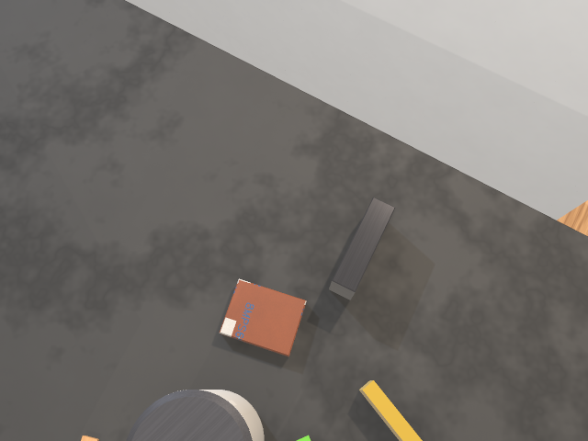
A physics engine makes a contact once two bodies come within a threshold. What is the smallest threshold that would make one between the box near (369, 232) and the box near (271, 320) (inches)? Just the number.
0.9
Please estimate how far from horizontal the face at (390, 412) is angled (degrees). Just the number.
1
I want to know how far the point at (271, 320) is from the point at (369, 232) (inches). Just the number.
4.1
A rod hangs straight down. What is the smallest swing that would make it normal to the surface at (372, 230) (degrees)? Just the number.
0
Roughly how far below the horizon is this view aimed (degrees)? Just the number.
71
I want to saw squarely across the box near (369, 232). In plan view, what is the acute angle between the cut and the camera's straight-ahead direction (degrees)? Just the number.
63
